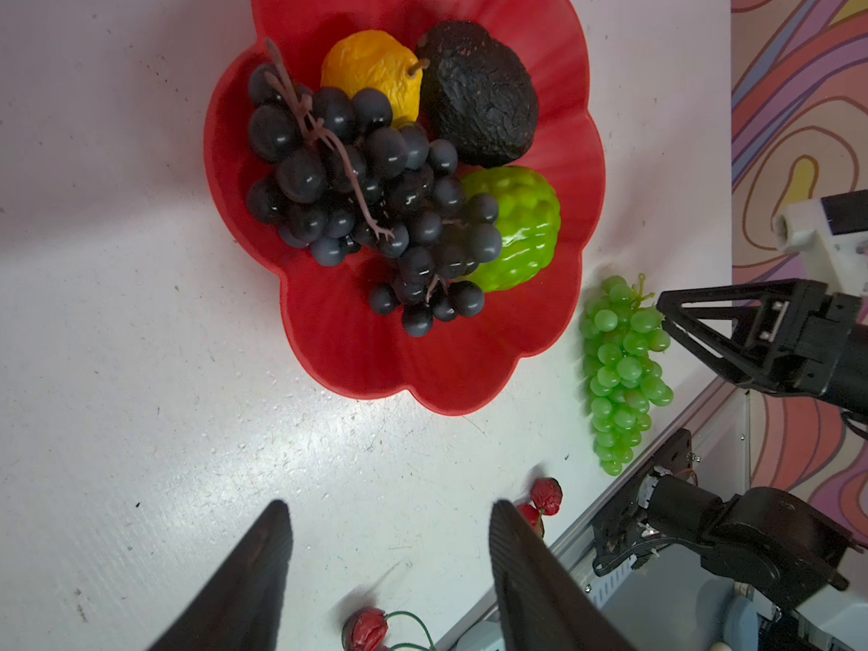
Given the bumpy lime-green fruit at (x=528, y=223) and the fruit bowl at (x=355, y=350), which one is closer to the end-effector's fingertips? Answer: fruit bowl
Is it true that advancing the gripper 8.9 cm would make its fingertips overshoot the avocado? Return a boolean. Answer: false
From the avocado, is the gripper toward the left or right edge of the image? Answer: left
